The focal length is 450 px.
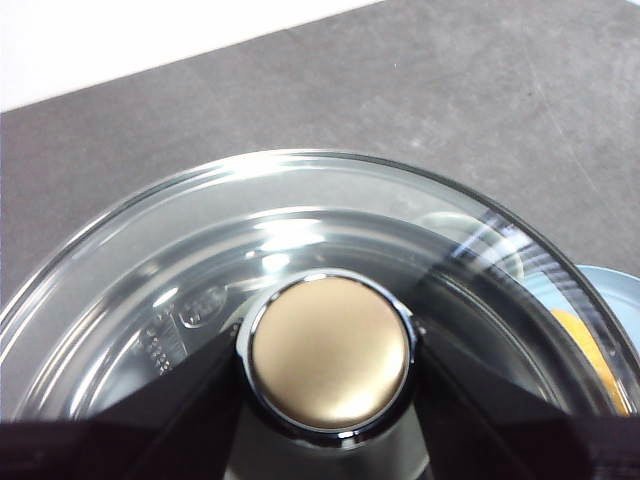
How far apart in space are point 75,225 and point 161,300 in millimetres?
297

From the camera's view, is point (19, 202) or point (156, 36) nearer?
point (19, 202)

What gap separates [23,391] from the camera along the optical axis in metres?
0.143

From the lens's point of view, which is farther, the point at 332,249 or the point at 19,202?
the point at 19,202

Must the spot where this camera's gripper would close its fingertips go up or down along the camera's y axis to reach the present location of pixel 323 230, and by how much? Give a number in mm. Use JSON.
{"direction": "up", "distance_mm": 31}

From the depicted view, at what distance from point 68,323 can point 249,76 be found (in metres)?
0.470

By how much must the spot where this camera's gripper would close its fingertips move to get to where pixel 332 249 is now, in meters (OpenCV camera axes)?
(0.002, -0.023, 0.042)

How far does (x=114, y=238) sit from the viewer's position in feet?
0.547

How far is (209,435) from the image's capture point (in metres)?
0.097

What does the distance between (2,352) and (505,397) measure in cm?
15.0

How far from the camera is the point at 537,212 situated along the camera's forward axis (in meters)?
0.443

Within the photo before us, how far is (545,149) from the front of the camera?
0.500m

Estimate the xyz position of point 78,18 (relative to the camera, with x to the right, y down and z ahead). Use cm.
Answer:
(-26.4, -23.6, 48.3)

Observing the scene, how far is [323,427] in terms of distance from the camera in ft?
0.304

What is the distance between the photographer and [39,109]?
1.664 ft

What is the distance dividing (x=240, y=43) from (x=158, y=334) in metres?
0.542

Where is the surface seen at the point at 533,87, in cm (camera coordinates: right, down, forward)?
(25.9, -19.3, 57.5)

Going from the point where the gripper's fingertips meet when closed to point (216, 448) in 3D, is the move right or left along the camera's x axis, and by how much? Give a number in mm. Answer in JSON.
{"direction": "left", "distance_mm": 25}

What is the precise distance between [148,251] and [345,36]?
555mm

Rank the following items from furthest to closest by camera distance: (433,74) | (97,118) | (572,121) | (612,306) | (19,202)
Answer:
(433,74), (572,121), (97,118), (19,202), (612,306)

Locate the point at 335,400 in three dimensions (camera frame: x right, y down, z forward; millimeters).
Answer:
(2, 33, 95)

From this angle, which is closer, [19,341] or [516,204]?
[19,341]

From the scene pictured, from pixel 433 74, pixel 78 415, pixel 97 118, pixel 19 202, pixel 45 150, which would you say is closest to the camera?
pixel 78 415

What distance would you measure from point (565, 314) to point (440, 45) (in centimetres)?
56.5

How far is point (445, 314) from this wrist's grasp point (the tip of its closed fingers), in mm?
50

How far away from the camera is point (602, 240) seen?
42.4 cm

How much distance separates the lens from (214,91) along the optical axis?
0.541 meters
